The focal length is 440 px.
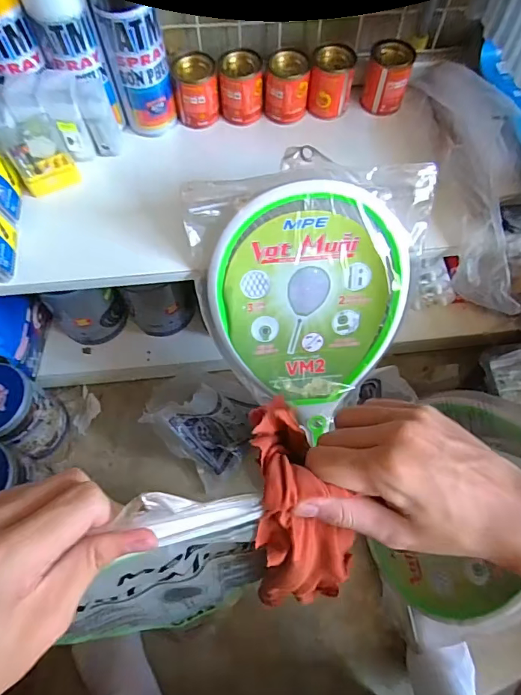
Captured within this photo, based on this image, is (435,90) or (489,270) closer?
(489,270)

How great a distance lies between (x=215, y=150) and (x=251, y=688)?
29.30 inches

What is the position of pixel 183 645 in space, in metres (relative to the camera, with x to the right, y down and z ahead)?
(-0.108, 0.416, 0.612)

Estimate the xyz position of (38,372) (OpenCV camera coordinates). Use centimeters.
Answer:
(-38.3, 4.3, 75.7)

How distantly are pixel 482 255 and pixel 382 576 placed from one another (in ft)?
1.60

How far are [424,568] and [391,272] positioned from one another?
0.42 metres

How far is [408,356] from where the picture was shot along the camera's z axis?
2.784ft

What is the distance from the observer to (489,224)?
489mm

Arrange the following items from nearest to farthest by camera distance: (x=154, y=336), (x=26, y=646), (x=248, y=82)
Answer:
(x=26, y=646)
(x=248, y=82)
(x=154, y=336)

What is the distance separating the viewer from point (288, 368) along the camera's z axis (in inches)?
21.98

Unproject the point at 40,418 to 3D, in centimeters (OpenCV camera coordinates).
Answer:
(-34.6, 11.1, 68.9)

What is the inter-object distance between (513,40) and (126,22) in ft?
1.32

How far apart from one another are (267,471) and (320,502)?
0.113ft

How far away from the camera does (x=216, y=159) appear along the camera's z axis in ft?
2.03

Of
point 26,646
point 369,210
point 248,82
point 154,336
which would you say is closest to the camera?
point 26,646

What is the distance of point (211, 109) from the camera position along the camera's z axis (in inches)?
22.28

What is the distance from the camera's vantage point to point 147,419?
2.193 ft

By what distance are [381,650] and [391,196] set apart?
2.024ft

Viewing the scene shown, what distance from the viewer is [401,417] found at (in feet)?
0.86

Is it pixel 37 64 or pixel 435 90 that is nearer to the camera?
pixel 37 64

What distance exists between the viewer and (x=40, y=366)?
76.5 centimetres

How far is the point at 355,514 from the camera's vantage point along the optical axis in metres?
0.25

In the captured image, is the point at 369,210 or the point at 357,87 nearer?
the point at 369,210
